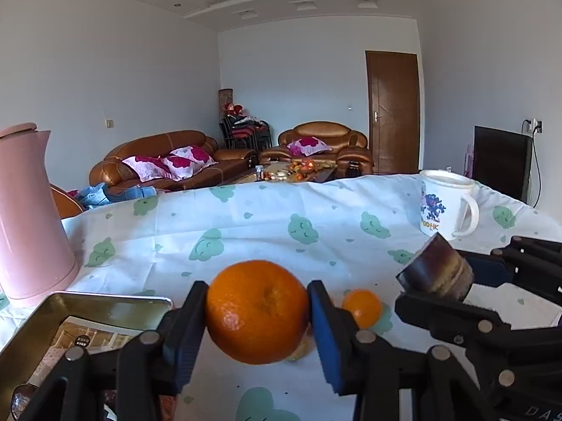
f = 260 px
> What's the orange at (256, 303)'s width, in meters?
0.041 meters.
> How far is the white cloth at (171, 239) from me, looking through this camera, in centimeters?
37.6 centimeters.
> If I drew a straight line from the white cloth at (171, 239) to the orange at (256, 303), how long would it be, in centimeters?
30.9 centimeters.
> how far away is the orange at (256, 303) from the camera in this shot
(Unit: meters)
0.094 meters.
